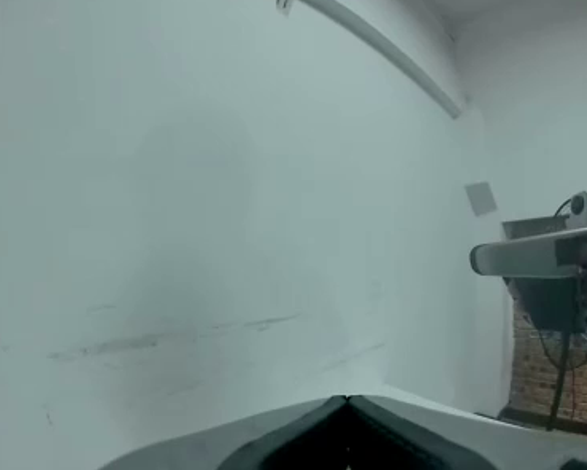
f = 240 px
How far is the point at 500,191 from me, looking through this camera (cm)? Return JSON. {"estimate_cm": 115.1}
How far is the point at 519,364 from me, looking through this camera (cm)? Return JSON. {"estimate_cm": 96.7}
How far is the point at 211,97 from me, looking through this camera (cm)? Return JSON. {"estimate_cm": 53.5}
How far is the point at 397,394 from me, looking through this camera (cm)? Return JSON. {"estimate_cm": 56.7}
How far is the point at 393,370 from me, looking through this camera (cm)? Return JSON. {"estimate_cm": 69.4}
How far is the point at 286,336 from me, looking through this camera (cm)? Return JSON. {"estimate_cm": 53.5}
